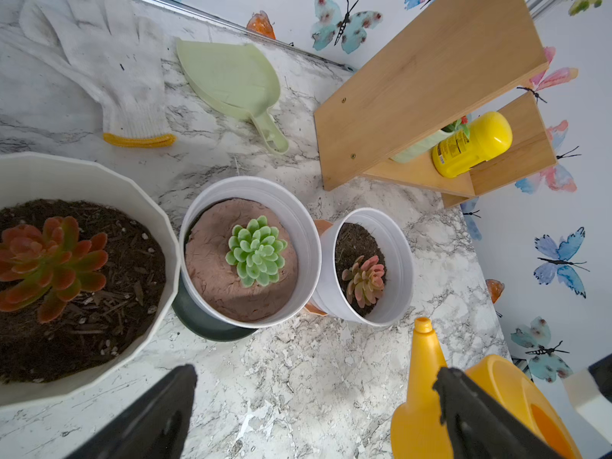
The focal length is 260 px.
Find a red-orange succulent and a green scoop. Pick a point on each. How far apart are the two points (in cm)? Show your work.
Red-orange succulent: pixel (44, 266), depth ≈ 16.5 cm
Green scoop: pixel (235, 83), depth ≈ 40.1 cm
Gap in the image plane ≈ 24.4 cm
Depth gap = 40.1 - 16.5 = 23.6 cm
Total distance = sqrt(gap in the image plane^2 + depth gap^2) = sqrt(24.4^2 + 23.6^2) = 33.9 cm
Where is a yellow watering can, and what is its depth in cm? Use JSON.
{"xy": [420, 382], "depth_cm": 23.1}
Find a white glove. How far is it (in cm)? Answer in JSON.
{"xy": [103, 60], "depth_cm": 30.2}
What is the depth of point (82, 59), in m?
0.290
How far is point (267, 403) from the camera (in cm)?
31.1
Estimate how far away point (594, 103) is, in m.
0.534
